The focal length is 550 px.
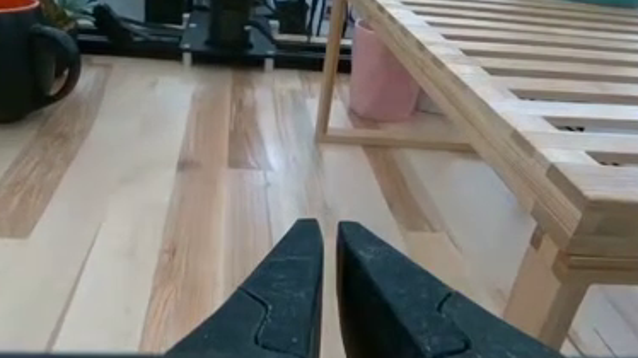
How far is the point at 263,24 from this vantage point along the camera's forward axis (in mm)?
775

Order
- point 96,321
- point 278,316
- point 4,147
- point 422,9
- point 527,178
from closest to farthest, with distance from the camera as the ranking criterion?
point 278,316
point 527,178
point 96,321
point 422,9
point 4,147

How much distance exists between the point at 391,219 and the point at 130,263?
20.5 cm

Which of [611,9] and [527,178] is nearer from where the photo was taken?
[527,178]

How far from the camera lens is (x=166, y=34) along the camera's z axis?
2.521 ft

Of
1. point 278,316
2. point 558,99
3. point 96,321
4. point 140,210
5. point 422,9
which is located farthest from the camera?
point 140,210

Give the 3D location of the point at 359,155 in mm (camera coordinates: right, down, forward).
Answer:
(38, -23, 547)

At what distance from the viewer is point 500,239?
0.45m

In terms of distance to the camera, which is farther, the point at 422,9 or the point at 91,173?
the point at 91,173

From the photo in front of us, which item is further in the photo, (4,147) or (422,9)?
(4,147)

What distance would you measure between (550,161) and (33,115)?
0.51 metres

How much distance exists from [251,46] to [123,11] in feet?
1.45

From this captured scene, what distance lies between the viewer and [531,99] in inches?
8.80

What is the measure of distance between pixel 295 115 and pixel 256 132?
65 mm

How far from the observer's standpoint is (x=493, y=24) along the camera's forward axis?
33.6 cm

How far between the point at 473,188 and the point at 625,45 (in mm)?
207

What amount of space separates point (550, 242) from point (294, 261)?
109 mm

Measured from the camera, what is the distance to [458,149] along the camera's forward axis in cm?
58.6

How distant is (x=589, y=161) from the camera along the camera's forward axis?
173 mm

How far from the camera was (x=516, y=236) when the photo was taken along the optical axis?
0.46 metres

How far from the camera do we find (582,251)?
6.28 inches

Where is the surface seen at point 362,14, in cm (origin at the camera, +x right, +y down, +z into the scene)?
(3.1, -12.0, 40.3)

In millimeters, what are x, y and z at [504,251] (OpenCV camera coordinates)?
(138, 54, 434)
